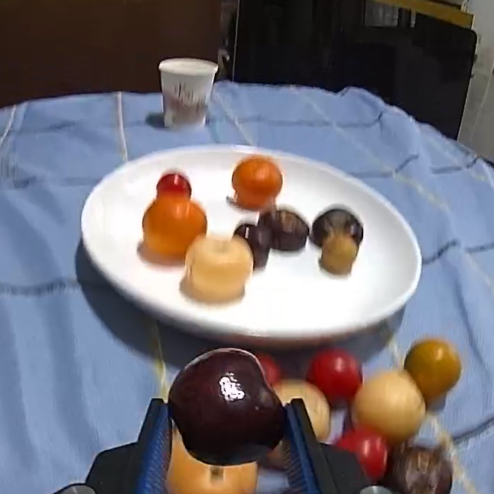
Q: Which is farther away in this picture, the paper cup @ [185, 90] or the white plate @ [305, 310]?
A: My answer is the paper cup.
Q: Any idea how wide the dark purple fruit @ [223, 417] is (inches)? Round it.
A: Maybe 1 inch.
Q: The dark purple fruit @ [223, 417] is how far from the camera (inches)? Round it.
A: It's about 4 inches away.
